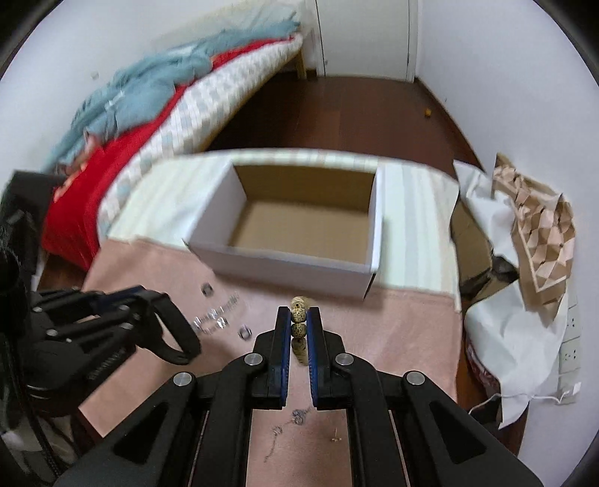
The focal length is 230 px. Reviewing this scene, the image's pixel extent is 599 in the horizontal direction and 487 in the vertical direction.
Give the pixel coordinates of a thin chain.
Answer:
[296,415]

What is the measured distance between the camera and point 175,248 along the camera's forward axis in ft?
0.970

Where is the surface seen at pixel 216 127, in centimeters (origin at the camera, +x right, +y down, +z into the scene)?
(-24.1, -37.7, 57.9)

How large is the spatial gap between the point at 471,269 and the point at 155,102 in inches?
41.66

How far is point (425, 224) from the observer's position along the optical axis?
0.264 m

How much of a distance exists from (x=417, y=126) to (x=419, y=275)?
4.440 ft

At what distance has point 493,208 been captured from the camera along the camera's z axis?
49.3 cm

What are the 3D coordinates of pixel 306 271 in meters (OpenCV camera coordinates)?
(0.008, 0.015, 0.202)

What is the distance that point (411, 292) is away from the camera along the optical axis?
0.225 metres

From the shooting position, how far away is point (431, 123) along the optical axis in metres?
1.138

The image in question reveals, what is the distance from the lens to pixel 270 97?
151.5cm

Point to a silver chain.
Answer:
[217,318]

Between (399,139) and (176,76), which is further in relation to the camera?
(399,139)

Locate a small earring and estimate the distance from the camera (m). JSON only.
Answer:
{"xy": [336, 439], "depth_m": 0.162}

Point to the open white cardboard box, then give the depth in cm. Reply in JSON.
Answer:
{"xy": [296, 267], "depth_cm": 20.0}

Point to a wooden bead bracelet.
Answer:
[298,302]

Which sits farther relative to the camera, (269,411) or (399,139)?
(399,139)

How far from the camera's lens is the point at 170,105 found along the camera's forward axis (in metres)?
0.527

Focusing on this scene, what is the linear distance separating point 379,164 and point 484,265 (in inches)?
17.42

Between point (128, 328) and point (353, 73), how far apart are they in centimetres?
242.1

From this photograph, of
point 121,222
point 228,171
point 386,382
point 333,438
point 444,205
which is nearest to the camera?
point 386,382

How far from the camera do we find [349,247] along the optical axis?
10.23 inches
